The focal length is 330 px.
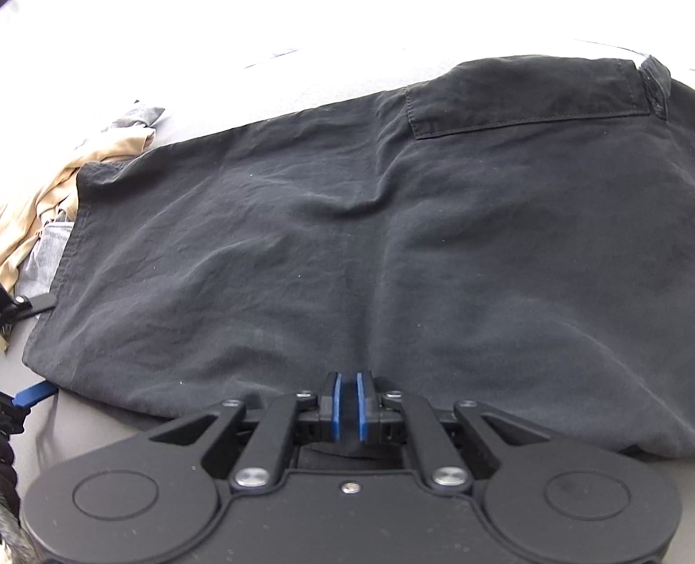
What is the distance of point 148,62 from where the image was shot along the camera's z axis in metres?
0.45

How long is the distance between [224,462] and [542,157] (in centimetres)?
21.9

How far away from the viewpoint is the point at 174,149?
0.901 ft

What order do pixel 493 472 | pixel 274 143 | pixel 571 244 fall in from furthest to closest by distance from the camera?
pixel 274 143, pixel 571 244, pixel 493 472

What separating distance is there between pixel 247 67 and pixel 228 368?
1.690ft

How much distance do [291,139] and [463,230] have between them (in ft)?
0.53

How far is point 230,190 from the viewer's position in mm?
237

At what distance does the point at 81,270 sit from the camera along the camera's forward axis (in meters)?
0.27

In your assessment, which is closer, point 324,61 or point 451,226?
point 451,226

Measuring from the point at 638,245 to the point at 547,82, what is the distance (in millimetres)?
119

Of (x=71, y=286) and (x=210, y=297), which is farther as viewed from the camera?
(x=71, y=286)

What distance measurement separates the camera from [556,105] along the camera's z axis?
169 millimetres

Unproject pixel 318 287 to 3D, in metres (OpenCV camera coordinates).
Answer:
(-0.016, 0.003, 0.184)

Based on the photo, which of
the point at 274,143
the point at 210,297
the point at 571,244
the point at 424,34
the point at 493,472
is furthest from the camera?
the point at 424,34

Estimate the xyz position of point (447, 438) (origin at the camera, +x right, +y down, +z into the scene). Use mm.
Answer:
(23, 36, 69)

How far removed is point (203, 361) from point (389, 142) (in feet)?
0.60

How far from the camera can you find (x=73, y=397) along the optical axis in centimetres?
22.0

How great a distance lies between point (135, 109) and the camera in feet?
1.35

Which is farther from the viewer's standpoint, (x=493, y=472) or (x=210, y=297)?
(x=210, y=297)

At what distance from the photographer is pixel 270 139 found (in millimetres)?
262

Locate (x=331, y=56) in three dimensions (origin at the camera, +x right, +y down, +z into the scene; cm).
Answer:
(-2.3, -31.2, 39.3)

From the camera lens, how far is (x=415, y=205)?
193mm

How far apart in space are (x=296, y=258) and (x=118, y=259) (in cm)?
15.6
